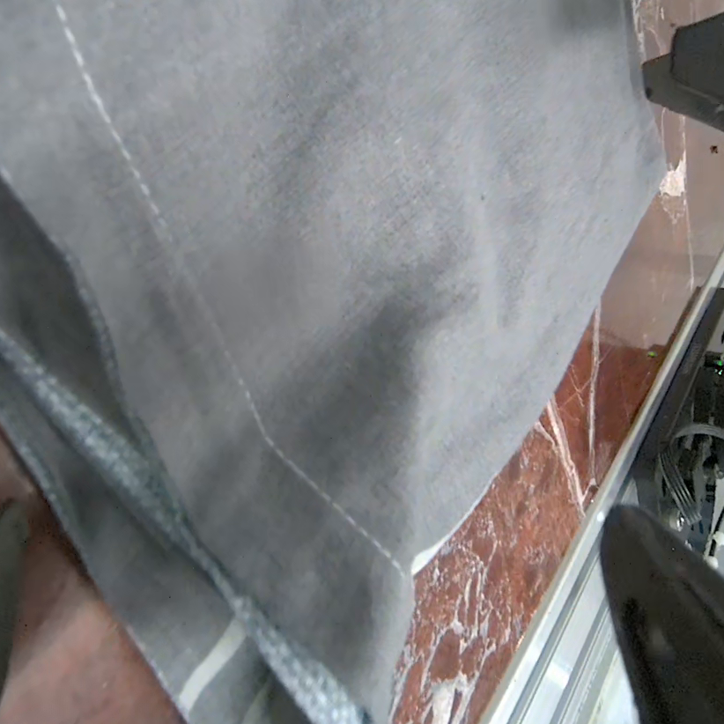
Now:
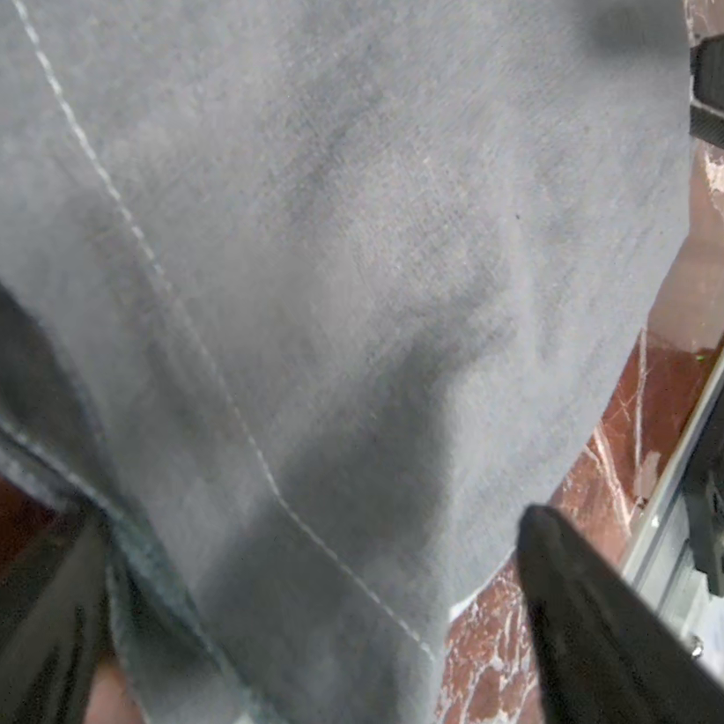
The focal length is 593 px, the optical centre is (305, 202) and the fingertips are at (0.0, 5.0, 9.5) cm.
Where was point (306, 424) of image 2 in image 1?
[288, 370]
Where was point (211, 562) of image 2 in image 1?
[205, 485]
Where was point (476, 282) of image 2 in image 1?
[442, 251]
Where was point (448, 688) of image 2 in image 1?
[411, 647]
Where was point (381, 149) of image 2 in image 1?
[358, 129]
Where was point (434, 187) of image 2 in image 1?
[405, 165]
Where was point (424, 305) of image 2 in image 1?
[395, 270]
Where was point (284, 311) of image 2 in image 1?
[271, 269]
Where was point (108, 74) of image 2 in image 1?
[122, 51]
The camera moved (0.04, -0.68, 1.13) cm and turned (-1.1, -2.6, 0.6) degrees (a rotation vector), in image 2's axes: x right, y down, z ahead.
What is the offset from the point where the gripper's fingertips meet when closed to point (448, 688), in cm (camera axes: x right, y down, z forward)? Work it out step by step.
Same point in image 1: (411, 647)
Lens distortion: small
Corrected for the turn = (411, 647) rotated by (1.1, 2.6, -0.6) degrees = (442, 632)
Disparity in y = 632 - 688 = -56 px
Pixels from centre = 632 - 202 = 430 px
Depth = (focal length * move down - pixels from centre * move ahead) / disparity = (593 * (-0.68) - 430 * 1.13) / (-56) = (-403.24 - 485.9) / (-56) = -889.14 / (-56) = 15.9 cm
Right of the camera ~ 3.9 cm
Down from the camera ~ 12.2 cm
From the fingertips = (right, down, depth) - fingertips = (3.9, 12.2, 15.9) - (0.0, 5.0, 9.5) = (3.9, 7.2, 6.4) cm
If I closed now, would that point be between the fingertips? no
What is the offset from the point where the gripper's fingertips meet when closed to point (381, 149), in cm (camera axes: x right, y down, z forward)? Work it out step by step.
Same point in image 1: (358, 129)
Lens distortion: small, but non-square pixels can throw off triangulation
Estimated depth ~ 11.0 cm
Right of the camera = (x - centre x) * depth / focal length = (381 - 305) * 11.0 / 593 = 1.4 cm
Down from the camera = (y - centre y) * depth / focal length = (149 - 202) * 11.0 / 593 = -1.0 cm
From the fingertips = (right, down, depth) - fingertips = (1.4, -1.0, 11.0) - (0.0, 5.0, 9.5) = (1.4, -6.0, 1.5) cm
If I closed now, would that point be between the fingertips? no
